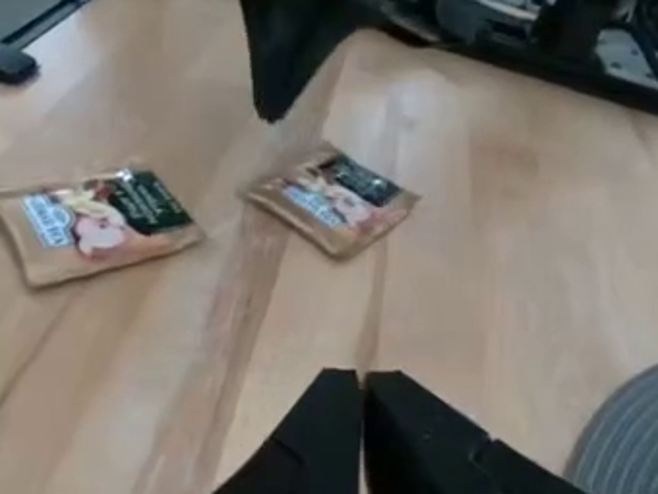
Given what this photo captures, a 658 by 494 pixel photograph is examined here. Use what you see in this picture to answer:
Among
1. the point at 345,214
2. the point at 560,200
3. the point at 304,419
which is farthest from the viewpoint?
the point at 560,200

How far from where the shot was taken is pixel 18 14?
0.392 meters

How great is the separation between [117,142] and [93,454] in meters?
0.178

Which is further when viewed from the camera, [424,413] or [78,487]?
[78,487]

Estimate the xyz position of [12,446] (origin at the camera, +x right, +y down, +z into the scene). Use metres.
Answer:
(-0.097, 0.061, 0.183)

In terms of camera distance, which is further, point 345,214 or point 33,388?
point 345,214

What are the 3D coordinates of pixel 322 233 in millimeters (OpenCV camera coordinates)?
(-4, -6, 302)

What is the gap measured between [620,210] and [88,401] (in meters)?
0.334

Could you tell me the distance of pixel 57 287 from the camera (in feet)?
0.771

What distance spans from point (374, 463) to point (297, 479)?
2.9cm

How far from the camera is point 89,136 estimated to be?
1.032ft

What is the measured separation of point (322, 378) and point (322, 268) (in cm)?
18.7

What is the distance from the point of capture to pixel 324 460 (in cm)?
6.8

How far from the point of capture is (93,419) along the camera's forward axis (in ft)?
0.647

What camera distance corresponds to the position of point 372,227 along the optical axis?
31.6 centimetres

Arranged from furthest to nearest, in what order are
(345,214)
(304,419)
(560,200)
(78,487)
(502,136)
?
(502,136) > (560,200) > (345,214) > (78,487) > (304,419)

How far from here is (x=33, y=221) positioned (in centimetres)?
25.7

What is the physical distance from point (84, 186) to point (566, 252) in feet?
0.820

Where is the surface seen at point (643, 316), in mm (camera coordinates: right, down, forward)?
(156, 35, 319)

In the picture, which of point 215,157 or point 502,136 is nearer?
point 215,157

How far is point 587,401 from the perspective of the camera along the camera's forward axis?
0.862ft

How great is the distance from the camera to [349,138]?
0.380m

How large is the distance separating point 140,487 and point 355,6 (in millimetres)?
238
